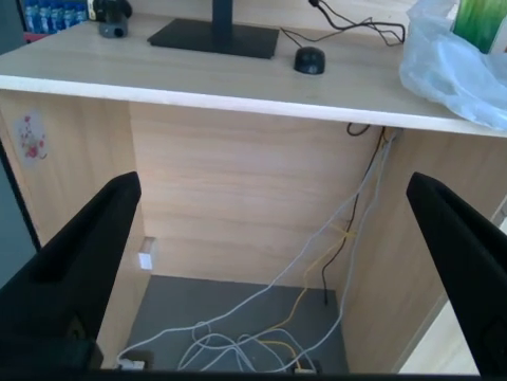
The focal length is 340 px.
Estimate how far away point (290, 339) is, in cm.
117.3
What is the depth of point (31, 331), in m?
0.07
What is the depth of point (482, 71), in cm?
40.9
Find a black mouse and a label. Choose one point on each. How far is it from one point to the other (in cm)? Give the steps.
Black mouse: at (311, 58), depth ≈ 54.3 cm
Label: at (30, 128), depth ≈ 56.8 cm
Difference across the image ≈ 47.9 cm
Depth difference = 56.8 − 54.3 = 2.5 cm
Distance = √(difference across the image² + depth difference²) = √(47.9² + 2.5²) = 48.0 cm
